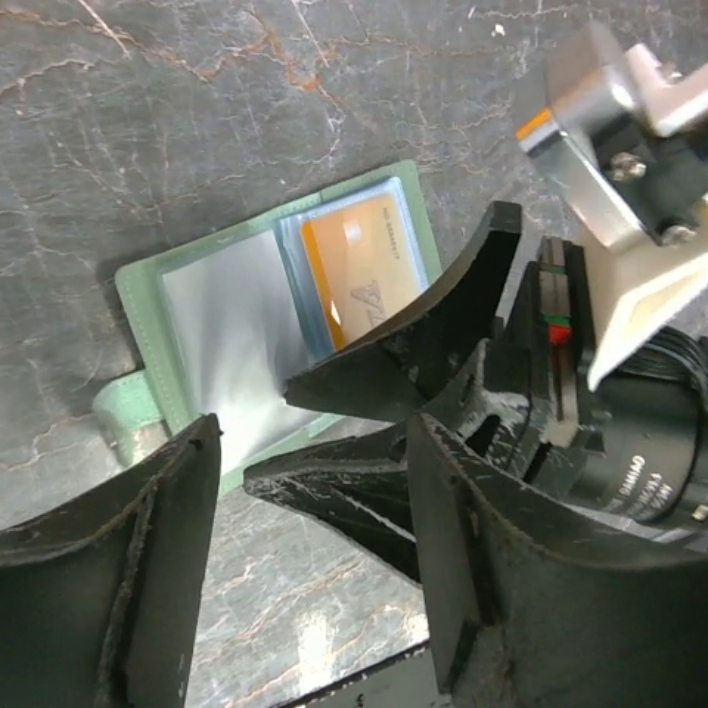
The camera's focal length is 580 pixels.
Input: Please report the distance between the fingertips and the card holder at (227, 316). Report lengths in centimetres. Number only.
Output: 10.7
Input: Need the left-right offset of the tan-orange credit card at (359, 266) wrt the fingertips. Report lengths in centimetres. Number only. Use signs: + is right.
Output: 2.0
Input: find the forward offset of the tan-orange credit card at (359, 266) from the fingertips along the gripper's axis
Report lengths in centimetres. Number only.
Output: 12.2
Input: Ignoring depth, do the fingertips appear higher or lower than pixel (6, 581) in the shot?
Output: higher
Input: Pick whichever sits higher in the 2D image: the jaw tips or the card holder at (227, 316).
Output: the card holder at (227, 316)
